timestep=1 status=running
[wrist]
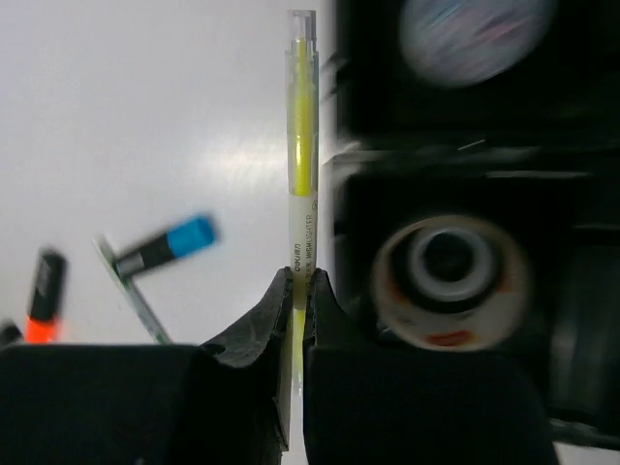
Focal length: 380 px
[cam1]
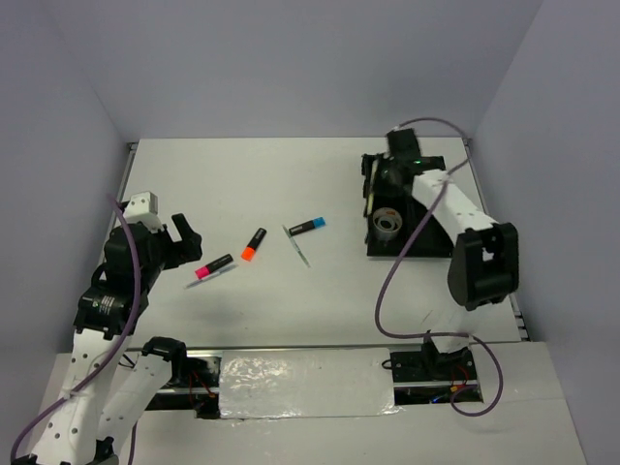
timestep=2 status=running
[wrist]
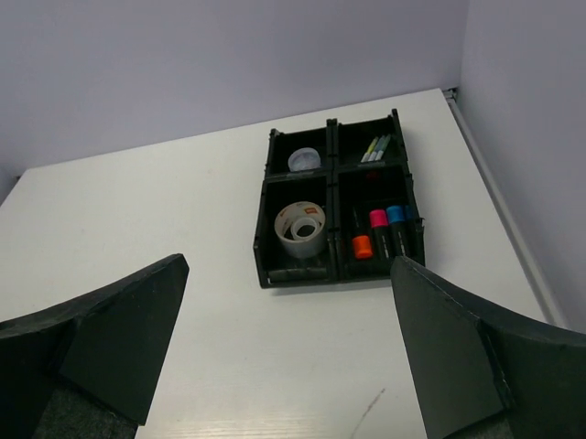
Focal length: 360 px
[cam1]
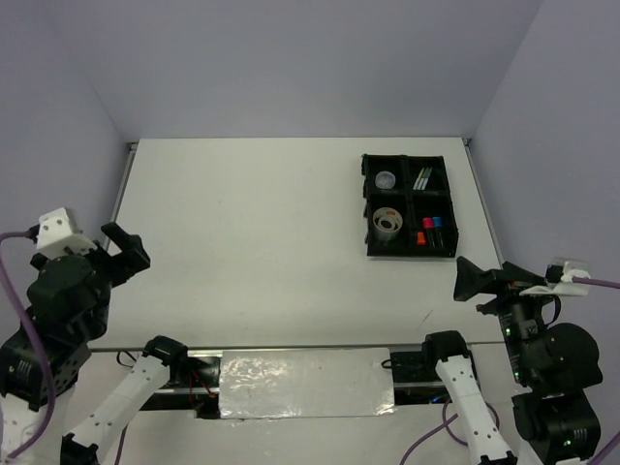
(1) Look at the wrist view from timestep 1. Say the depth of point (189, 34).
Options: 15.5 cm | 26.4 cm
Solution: 26.4 cm
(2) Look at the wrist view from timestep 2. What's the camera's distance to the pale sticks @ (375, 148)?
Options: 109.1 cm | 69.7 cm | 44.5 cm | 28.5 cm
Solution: 69.7 cm
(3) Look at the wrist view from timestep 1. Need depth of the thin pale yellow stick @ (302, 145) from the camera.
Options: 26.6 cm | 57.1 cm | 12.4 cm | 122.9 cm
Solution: 12.4 cm
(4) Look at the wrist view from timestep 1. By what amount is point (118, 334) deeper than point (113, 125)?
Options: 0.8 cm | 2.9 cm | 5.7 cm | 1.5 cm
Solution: 5.7 cm
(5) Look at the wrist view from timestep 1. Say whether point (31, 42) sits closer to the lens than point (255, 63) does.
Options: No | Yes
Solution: No
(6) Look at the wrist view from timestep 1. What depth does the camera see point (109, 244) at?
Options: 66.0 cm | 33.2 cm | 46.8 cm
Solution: 33.2 cm
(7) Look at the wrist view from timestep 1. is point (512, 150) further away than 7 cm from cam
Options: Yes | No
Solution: Yes
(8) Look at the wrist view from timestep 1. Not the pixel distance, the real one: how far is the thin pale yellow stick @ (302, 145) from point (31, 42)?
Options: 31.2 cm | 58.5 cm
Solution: 31.2 cm
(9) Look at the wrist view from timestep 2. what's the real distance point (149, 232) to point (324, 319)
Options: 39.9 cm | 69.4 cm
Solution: 39.9 cm
